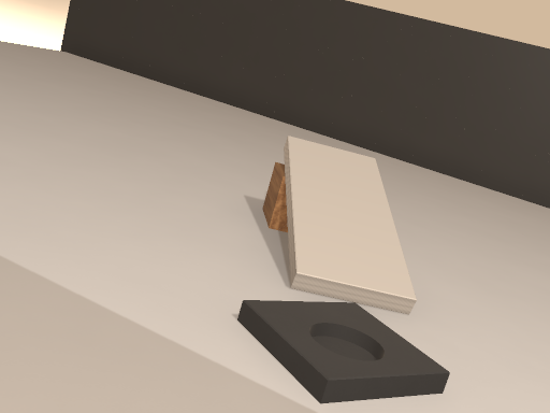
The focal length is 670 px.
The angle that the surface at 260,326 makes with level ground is 89 degrees.
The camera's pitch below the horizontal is 13 degrees.
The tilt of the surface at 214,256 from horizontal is 0 degrees.
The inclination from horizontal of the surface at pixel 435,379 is 89 degrees.
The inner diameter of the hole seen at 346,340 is 3.1 cm.
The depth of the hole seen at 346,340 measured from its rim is 0.6 cm.
